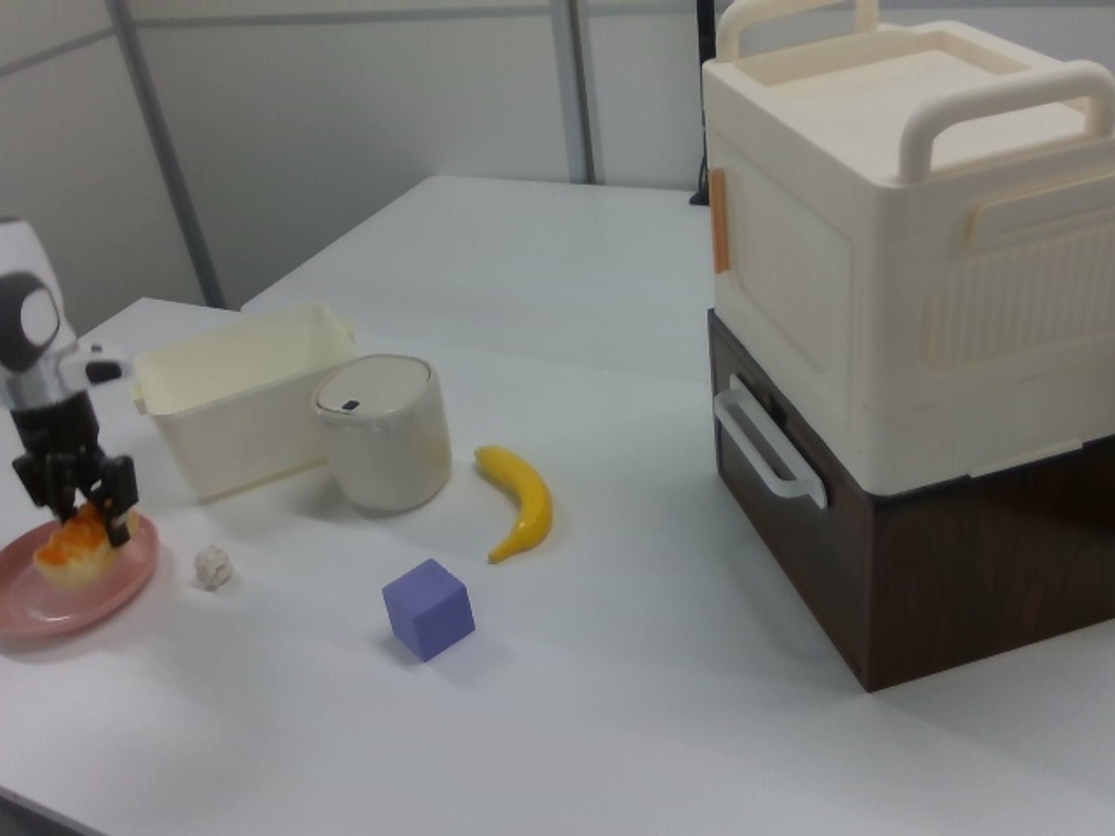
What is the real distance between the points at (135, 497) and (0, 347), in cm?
24.5
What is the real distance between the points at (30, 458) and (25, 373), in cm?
14.0
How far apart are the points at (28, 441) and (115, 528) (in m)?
0.128
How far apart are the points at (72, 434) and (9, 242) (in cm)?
20.0
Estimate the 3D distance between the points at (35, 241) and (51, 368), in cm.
12.2
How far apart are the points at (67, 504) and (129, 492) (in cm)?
8.7
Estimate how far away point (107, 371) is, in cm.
106.1
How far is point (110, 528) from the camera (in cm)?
111.7
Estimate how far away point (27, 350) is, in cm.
94.2
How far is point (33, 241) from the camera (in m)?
1.008
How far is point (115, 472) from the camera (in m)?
1.075
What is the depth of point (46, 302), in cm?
97.6
